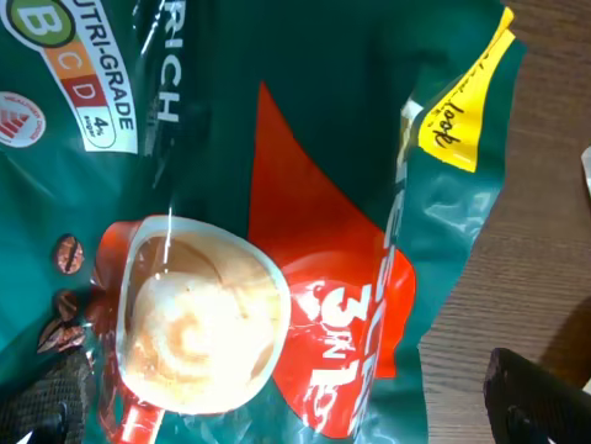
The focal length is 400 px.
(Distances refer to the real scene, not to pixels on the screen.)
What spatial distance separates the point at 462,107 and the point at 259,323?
10.5 centimetres

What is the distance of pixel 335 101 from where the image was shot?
0.095m

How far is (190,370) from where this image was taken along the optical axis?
10.3 centimetres

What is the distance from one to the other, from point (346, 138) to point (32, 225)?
0.308 ft

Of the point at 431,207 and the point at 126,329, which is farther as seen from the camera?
the point at 431,207

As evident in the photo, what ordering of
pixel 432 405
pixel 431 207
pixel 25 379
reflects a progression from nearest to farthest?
pixel 25 379 < pixel 431 207 < pixel 432 405

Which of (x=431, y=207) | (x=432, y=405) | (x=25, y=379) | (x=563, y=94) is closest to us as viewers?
(x=25, y=379)

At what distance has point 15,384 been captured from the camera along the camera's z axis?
72 millimetres

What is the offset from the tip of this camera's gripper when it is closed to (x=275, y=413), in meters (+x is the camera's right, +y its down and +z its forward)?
(-0.004, 0.019, 0.017)

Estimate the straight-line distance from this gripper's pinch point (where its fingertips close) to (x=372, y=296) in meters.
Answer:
0.029

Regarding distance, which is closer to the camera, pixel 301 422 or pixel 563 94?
pixel 301 422

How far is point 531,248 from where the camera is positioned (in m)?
0.214

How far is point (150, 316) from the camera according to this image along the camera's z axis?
9.8cm

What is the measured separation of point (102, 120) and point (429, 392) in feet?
0.704

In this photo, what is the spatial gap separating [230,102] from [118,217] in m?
0.047

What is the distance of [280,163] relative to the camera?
0.309ft

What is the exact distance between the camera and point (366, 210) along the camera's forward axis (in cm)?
10.0

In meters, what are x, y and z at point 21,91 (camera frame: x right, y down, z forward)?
(-0.066, -0.031, 0.094)

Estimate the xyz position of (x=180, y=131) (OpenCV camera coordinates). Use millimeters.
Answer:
(-27, -21, 92)

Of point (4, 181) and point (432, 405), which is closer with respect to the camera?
point (4, 181)

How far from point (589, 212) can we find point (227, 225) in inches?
8.34

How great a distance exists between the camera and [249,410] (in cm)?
11.0

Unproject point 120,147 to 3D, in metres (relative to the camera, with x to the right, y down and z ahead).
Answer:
(-0.046, -0.019, 0.103)

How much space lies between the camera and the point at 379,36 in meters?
0.096

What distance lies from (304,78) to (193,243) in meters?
0.047

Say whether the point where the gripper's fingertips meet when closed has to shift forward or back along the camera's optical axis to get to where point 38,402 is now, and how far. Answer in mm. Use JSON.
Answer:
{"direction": "back", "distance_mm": 20}

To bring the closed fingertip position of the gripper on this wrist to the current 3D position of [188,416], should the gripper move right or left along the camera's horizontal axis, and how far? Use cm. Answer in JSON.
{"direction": "left", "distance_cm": 2.8}
